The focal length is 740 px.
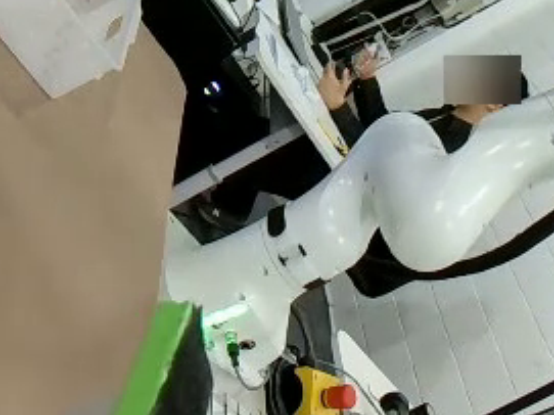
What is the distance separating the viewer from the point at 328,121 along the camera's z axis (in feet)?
7.08

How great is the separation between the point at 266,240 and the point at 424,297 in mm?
2387

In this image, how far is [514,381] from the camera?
8.499 ft

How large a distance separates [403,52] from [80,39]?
4.33 meters

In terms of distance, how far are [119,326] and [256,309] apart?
0.37 metres

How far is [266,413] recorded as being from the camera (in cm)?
102.4

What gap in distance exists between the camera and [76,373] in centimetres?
50.1

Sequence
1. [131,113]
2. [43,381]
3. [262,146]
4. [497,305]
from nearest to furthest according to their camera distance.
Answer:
[43,381], [131,113], [262,146], [497,305]

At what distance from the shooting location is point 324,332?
127.4 cm

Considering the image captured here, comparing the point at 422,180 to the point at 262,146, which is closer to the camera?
the point at 422,180

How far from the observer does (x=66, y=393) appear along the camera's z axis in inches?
18.88

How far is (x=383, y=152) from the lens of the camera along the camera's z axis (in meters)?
0.90

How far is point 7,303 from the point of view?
18.50 inches

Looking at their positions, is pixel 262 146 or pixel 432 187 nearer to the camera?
pixel 432 187

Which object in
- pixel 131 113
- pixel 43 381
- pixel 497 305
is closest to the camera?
pixel 43 381

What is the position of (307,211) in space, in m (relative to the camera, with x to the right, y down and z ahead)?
(0.037, 0.005, 0.912)

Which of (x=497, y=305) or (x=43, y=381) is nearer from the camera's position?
(x=43, y=381)

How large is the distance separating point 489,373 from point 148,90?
2.19m

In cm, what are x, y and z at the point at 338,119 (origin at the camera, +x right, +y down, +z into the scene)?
(19.6, -28.3, 238.5)

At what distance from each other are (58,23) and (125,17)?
0.410 ft

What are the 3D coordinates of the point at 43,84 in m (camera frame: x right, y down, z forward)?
(-0.211, -0.103, 0.637)

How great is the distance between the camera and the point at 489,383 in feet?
8.70

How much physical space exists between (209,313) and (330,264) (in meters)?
0.17
